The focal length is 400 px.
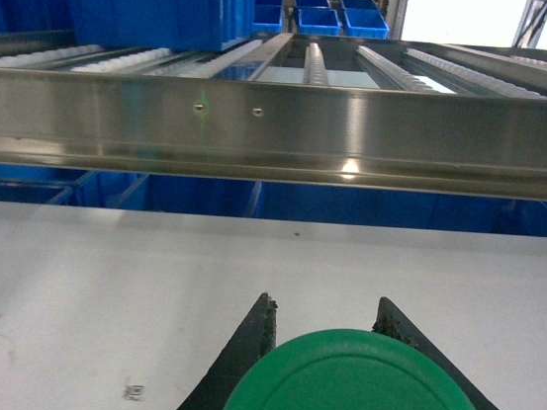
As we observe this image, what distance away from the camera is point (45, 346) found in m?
0.341

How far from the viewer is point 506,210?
0.782 m

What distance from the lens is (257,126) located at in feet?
1.291

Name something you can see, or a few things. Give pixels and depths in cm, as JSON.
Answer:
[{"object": "green button", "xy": [349, 393], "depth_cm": 5.9}]

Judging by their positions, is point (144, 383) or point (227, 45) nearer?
point (144, 383)

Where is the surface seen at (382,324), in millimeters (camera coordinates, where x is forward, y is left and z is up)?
(71, -20, -22)

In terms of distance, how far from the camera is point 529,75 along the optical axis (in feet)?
2.314

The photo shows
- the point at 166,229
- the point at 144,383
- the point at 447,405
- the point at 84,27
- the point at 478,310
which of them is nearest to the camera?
the point at 447,405

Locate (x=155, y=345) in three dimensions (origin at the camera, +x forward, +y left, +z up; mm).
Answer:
(344, 102, -123)

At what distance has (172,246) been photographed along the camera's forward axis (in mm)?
449

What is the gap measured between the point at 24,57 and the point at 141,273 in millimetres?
464

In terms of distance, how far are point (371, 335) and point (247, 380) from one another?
0.023 metres

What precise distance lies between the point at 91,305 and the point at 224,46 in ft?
2.153

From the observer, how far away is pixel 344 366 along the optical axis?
0.063 meters

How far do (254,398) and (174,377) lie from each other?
29.0 cm

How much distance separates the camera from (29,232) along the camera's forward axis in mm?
464

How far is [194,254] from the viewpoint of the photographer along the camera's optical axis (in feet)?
1.444

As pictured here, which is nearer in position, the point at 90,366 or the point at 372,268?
the point at 90,366
